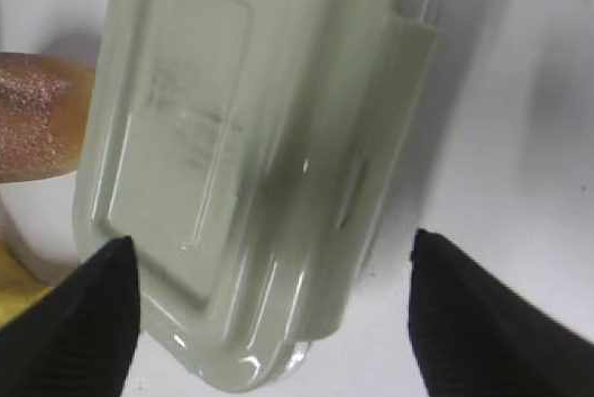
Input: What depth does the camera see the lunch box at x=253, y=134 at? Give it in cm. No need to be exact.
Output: 15 cm
